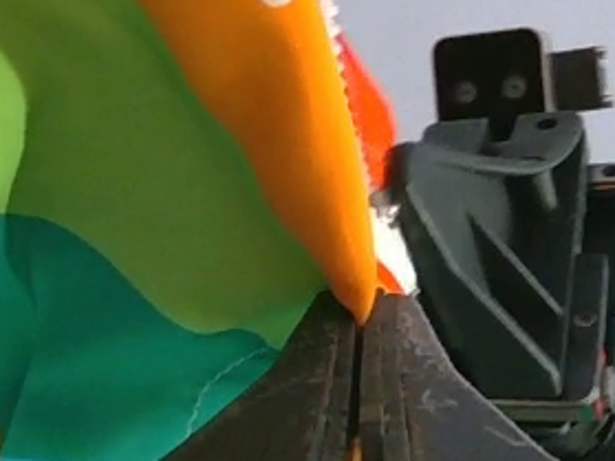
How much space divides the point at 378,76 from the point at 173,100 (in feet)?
1.33

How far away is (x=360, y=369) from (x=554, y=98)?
253 mm

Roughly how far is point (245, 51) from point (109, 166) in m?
0.03

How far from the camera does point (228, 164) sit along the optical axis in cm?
13.1

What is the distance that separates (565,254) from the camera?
0.26 meters

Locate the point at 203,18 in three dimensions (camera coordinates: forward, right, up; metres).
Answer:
(0.124, -0.013, 0.028)

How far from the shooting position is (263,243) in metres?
0.13

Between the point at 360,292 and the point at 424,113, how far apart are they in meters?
0.42

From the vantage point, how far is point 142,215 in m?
0.13

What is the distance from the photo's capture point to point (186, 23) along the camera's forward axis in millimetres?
125

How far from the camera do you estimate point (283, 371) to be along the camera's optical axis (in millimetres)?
105

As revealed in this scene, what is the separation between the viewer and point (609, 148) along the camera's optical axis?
55.3cm

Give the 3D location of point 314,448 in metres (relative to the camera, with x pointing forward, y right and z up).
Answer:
(0.084, 0.001, -0.019)

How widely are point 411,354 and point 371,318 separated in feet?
0.05

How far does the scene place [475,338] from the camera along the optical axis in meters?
0.22

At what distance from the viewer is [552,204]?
10.47 inches

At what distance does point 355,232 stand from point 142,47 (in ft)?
0.12

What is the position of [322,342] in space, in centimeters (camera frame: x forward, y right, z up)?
(11.4, 0.2, -1.3)
